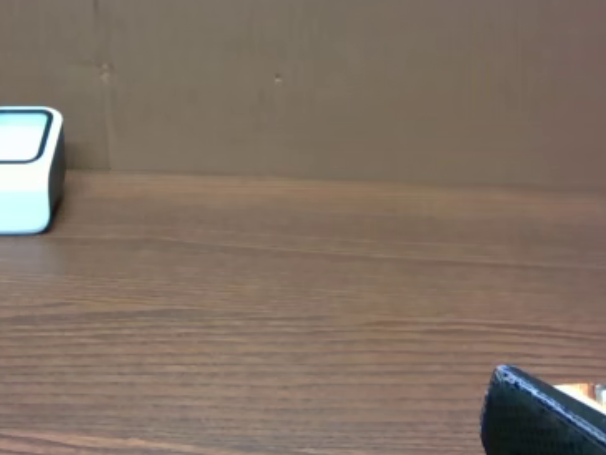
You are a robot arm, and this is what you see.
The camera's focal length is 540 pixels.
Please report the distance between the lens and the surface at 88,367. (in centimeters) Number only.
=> 34.2
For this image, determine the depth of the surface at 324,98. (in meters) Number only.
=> 0.599
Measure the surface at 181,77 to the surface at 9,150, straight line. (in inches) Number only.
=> 7.9
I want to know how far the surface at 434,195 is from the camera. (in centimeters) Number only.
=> 62.9
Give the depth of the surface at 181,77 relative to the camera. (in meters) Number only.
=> 0.575
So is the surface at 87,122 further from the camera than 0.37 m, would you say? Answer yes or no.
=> Yes
